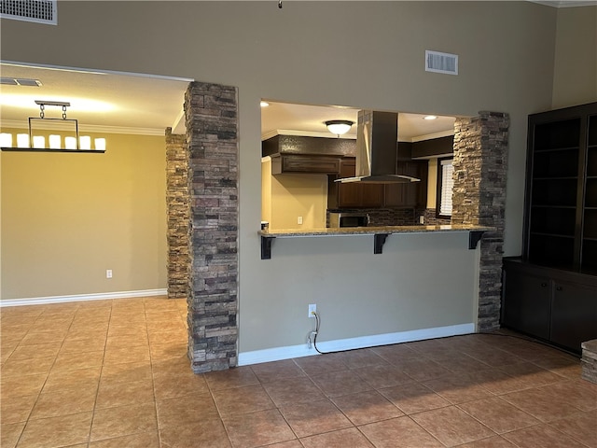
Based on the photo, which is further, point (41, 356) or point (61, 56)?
point (41, 356)

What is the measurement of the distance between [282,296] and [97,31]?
245 cm

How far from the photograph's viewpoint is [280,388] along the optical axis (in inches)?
119

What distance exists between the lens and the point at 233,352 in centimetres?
338

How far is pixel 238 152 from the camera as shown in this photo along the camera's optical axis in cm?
329

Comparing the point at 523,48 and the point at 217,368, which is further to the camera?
the point at 523,48

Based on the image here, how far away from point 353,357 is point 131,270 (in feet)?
11.4

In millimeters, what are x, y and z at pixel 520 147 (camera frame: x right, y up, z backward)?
(2380, 823, -4367)

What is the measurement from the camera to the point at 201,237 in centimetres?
321

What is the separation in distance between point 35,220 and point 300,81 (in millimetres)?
3956

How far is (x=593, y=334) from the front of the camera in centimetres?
348

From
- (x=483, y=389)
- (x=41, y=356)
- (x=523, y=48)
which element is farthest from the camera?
(x=523, y=48)

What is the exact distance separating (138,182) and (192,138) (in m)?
2.79

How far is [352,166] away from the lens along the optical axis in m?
6.64

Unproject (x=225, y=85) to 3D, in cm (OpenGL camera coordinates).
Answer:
(-58, 109, -322)

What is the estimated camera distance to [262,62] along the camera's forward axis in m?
3.31

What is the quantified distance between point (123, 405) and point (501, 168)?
4.05 meters

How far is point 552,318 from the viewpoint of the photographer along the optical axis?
3846mm

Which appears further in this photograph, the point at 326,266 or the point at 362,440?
the point at 326,266

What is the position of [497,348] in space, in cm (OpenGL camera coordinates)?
(188, -117, -385)

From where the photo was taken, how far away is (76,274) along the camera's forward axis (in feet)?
17.7

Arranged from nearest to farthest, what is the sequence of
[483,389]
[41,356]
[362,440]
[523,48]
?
1. [362,440]
2. [483,389]
3. [41,356]
4. [523,48]

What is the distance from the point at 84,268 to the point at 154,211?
1160mm
